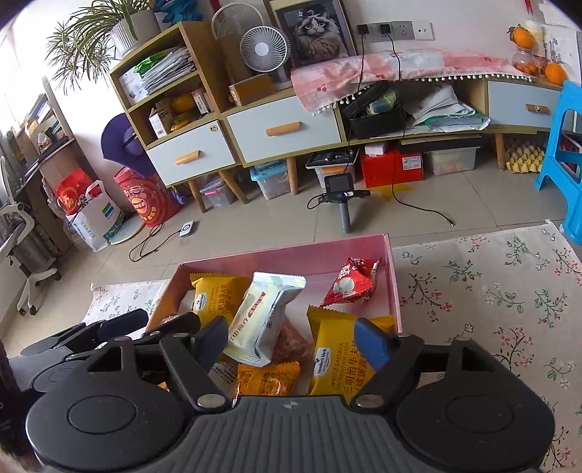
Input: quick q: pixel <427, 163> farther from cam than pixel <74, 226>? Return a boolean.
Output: false
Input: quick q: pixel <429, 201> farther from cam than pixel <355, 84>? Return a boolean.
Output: true
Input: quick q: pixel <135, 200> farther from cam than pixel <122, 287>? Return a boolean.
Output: true
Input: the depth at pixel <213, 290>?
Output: ~26.1 centimeters
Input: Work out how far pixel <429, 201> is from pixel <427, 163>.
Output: ~18.6 centimeters
